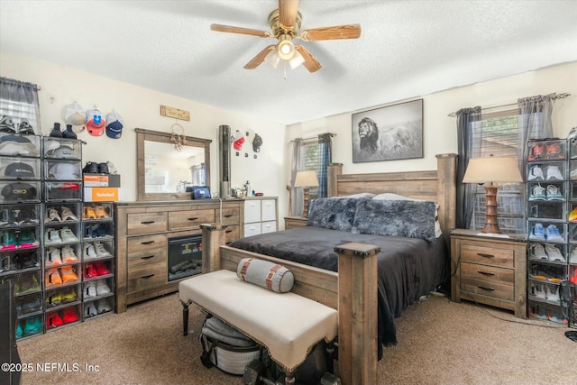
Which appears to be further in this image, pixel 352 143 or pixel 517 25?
pixel 352 143

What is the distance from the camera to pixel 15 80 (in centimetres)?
248

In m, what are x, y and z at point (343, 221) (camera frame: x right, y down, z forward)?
(0.67, 0.35, 3.25)

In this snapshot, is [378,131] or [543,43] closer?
[543,43]

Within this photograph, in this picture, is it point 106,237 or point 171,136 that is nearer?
point 106,237

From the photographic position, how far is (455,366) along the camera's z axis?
1828 mm

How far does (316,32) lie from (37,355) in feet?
10.3

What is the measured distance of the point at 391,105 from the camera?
12.4ft

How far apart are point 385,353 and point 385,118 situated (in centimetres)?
300

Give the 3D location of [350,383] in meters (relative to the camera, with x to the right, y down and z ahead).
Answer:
(0.35, 1.07, 1.48)

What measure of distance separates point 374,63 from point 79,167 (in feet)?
10.1

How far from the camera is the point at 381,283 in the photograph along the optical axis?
69.6 inches

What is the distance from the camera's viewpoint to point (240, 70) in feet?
9.44

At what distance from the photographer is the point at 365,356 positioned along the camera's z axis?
145cm

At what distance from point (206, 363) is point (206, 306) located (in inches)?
15.8

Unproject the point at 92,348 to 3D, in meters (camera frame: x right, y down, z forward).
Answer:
(-1.55, 1.23, 2.10)

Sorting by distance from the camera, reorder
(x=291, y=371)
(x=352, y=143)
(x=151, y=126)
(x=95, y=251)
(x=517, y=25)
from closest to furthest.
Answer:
(x=291, y=371), (x=517, y=25), (x=95, y=251), (x=151, y=126), (x=352, y=143)

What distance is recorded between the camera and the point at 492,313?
2.61 metres

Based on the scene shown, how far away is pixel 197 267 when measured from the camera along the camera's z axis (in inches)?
137

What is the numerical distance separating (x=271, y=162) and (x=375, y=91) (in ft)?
7.40

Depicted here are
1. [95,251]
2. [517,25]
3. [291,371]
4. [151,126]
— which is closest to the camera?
[291,371]

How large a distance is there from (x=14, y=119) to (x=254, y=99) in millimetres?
2520

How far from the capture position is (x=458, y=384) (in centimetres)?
166
